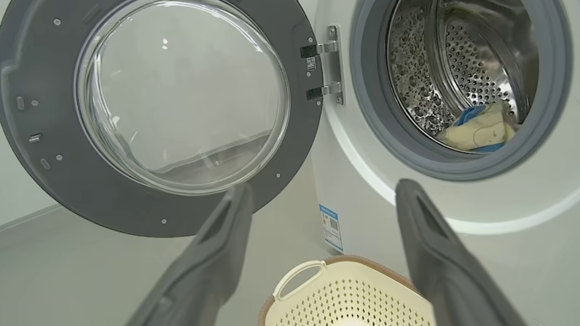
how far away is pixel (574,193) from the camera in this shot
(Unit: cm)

38cm

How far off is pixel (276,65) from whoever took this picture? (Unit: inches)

22in

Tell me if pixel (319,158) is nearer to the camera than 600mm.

no

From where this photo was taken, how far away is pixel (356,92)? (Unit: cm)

61cm

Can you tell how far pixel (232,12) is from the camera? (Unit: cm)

50cm

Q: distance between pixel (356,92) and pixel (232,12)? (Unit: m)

0.24m

